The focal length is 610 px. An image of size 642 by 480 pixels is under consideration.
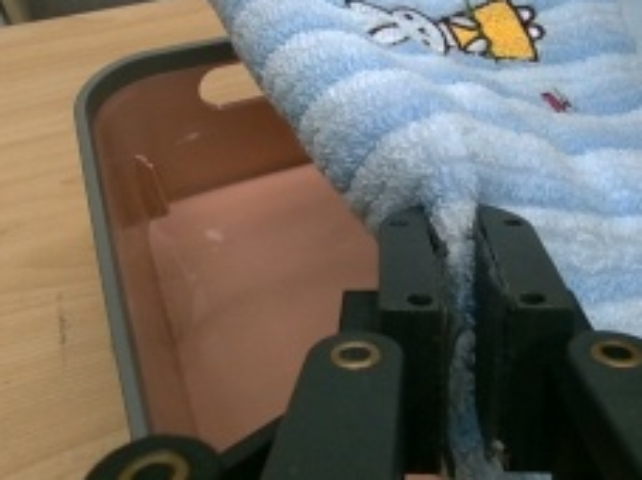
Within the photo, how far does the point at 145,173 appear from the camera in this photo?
31.8cm

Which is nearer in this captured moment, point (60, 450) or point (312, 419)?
point (312, 419)

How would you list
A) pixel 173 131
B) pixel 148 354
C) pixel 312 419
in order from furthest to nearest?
pixel 173 131
pixel 148 354
pixel 312 419

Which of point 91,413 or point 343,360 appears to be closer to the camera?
point 343,360

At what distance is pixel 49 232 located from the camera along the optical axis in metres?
0.34

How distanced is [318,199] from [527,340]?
0.897 ft

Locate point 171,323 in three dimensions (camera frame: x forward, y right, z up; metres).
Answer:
(0.295, -0.069, -0.039)

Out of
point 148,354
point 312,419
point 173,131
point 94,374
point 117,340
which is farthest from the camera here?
point 173,131

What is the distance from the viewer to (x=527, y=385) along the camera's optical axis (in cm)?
7.7

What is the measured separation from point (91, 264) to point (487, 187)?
0.26 meters

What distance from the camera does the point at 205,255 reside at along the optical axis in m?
0.32

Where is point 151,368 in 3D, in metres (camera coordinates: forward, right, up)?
(0.207, -0.055, -0.042)

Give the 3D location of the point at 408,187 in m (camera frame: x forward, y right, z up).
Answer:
(0.107, 0.016, 0.009)

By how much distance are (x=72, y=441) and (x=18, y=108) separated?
23.6 cm

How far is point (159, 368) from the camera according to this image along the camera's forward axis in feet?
0.74

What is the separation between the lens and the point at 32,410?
27.5 cm

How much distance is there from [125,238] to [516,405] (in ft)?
0.66

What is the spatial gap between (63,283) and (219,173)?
0.314ft

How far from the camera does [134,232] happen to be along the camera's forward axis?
278 millimetres

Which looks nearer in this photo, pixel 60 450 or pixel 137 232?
pixel 60 450

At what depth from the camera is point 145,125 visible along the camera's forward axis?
0.31 meters

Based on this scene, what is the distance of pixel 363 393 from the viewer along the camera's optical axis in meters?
0.06

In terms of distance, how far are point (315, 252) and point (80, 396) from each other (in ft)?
0.41
